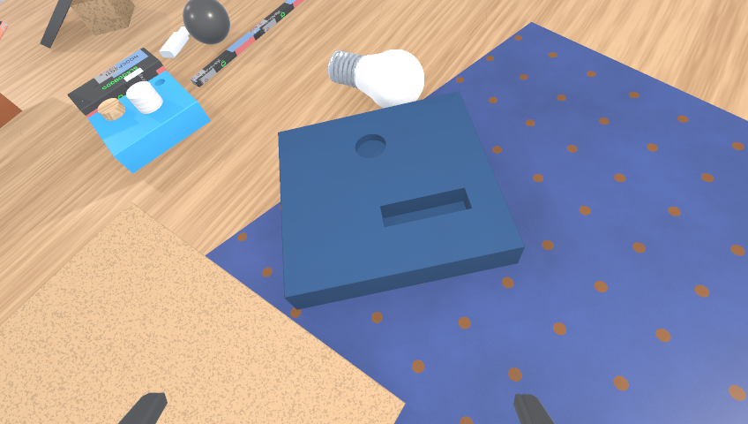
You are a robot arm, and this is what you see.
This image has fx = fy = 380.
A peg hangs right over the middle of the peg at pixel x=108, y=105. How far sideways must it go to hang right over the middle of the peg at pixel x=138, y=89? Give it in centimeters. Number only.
3

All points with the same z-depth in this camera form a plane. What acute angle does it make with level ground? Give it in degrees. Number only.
32

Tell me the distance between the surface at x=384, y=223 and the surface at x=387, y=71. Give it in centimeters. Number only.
11

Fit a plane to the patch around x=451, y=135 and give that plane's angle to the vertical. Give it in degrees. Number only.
90

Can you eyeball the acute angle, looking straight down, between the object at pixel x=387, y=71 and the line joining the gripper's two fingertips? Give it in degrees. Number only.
28

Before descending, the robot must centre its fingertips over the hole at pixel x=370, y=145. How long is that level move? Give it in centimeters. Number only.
16

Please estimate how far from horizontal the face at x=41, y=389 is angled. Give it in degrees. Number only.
17

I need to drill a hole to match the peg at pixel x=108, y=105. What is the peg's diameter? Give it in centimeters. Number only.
2

